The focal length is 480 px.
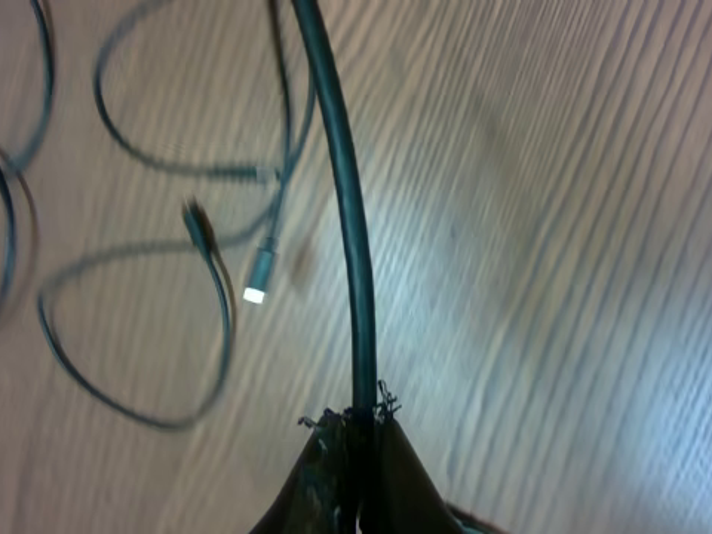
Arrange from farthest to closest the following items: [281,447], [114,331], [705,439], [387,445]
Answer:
[114,331] → [281,447] → [705,439] → [387,445]

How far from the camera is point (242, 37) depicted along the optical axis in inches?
12.13

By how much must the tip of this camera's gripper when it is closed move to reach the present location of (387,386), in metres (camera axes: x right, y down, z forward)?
(0.017, 0.038, 0.197)

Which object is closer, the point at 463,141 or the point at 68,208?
the point at 463,141

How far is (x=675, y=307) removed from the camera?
253mm

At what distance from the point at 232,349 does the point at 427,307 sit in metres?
0.131

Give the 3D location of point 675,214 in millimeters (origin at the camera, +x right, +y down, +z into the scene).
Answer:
(172, -28, 252)

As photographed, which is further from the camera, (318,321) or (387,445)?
(318,321)

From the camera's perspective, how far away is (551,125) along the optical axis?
0.871 feet

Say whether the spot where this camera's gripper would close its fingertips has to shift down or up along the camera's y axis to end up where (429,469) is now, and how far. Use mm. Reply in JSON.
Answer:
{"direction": "down", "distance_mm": 87}

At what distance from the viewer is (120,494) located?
34.1 centimetres

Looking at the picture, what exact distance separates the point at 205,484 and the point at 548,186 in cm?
28.9

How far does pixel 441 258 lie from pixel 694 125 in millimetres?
152

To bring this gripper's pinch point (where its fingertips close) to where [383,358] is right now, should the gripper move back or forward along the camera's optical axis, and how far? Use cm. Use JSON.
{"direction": "forward", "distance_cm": 19.7}

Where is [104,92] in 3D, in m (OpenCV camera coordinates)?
(-0.173, -0.120, 0.334)

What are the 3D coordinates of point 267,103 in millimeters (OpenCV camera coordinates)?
(-56, -104, 305)

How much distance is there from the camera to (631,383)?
10.23 inches

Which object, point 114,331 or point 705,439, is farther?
point 114,331

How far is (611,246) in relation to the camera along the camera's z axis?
26.0cm

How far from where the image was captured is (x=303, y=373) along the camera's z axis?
30.5cm

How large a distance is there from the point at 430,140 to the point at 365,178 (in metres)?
0.045

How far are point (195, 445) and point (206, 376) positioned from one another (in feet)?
0.160

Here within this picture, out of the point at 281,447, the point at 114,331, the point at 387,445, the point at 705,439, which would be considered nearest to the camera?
the point at 387,445

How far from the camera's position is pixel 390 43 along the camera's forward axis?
0.286 metres

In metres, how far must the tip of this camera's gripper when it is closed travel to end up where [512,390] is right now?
0.204

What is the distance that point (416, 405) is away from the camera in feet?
0.947

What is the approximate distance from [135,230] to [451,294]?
0.707 feet
